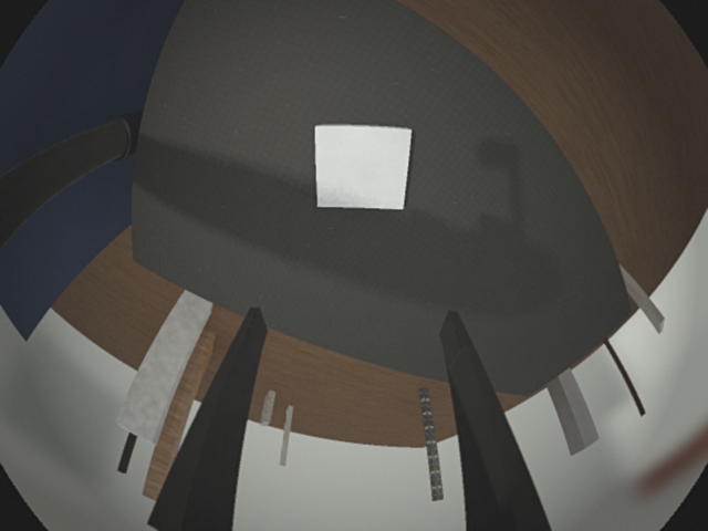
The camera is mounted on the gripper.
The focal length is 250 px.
farther item, the point at column 595, row 343 vs the box located at column 362, row 165: The point at column 595, row 343
depth to the point at column 294, row 328: 58 centimeters
the point at column 483, row 349 distance from viewpoint: 64 centimeters
camera-to-point at column 258, row 105 distance: 29 centimeters
the point at column 274, row 94 range from camera: 29 centimeters
estimated depth of the point at column 339, row 169: 33 centimeters
